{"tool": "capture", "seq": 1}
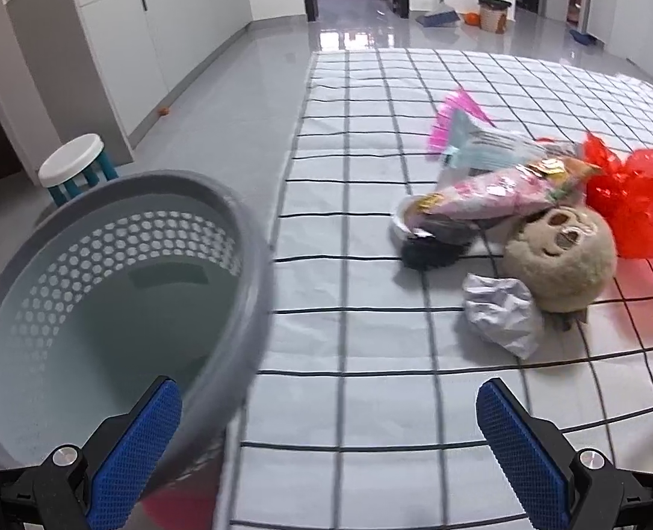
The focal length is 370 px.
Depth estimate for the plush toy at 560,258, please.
15.5cm
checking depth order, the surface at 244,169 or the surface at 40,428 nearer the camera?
the surface at 40,428
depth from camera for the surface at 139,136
132.3cm
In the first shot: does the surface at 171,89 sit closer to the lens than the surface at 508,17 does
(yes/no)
yes
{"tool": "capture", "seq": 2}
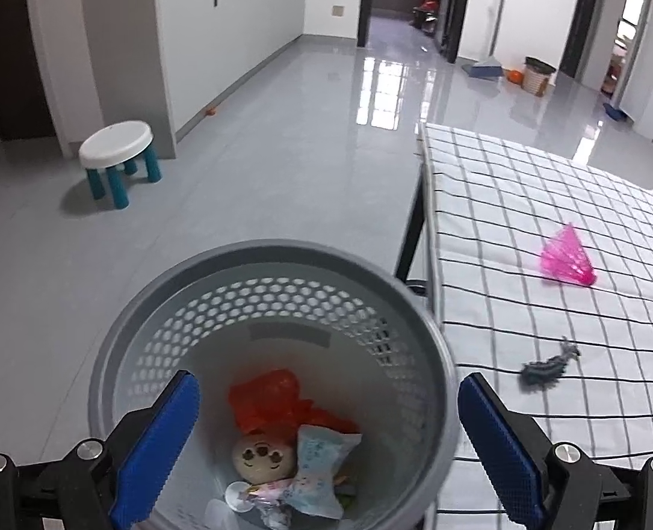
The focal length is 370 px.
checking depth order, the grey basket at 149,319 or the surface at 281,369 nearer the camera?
the grey basket at 149,319
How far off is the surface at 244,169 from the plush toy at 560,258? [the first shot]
107.3cm
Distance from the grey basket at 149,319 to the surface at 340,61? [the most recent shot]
249.2cm
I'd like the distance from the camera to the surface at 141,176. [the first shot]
28.0cm
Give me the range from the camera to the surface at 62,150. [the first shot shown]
101.0cm
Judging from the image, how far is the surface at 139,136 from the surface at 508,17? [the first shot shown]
288.6cm
